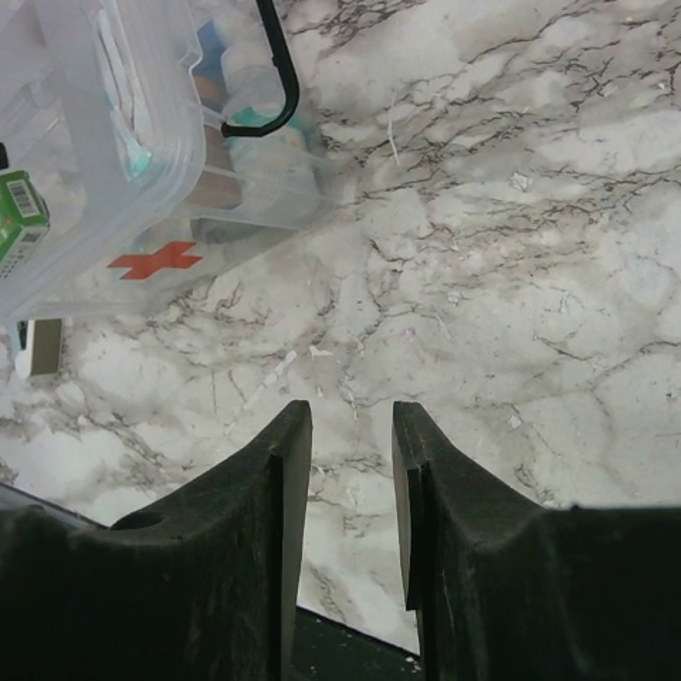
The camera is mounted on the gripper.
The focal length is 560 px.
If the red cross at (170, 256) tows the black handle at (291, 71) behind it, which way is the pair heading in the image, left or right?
Left.
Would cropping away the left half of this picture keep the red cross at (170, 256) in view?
No.
